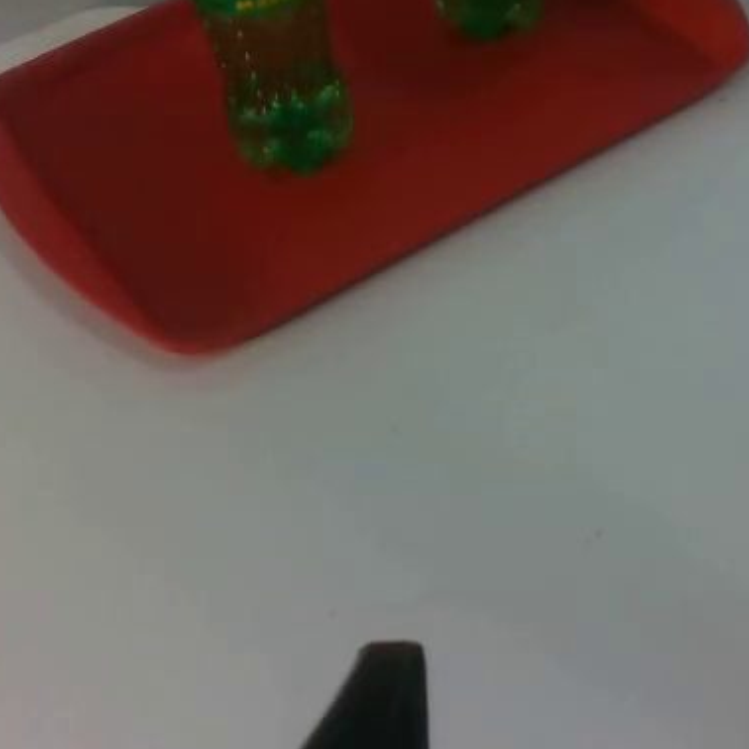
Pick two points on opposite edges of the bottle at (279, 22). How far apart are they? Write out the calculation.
True span: about 5.5 cm
Edges: (208, 38), (326, 12)
Apparent span = sqrt((326 - 208)^2 + (38 - 12)^2) = 121 px
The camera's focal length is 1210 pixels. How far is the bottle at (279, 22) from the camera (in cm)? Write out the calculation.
Depth = focal length * true span / apparent span = 1210 * 5.5 / 121 = 55.0 cm
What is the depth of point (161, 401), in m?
0.527
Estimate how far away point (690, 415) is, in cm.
49.6
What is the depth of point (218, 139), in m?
0.633
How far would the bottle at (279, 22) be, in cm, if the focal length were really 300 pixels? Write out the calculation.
Depth = focal length * true span / apparent span = 300 * 5.5 / 121 = 13.6 cm
